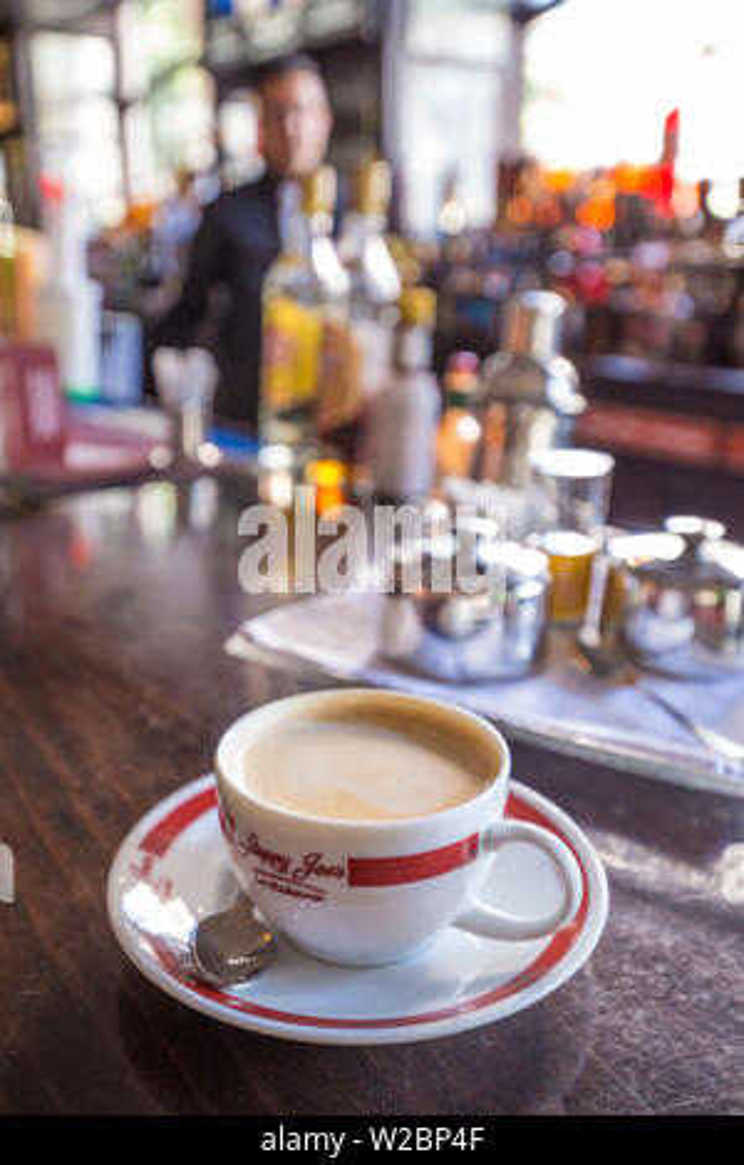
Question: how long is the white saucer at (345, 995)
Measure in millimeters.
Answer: 158mm

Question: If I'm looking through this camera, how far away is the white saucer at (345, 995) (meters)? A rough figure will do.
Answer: 0.48m

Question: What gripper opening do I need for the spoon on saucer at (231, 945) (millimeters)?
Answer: 26mm

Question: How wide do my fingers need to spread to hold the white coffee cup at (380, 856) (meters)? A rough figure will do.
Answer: 0.09m

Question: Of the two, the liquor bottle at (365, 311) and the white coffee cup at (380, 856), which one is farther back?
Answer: The liquor bottle

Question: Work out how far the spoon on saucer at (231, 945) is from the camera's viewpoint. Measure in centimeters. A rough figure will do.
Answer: 49cm

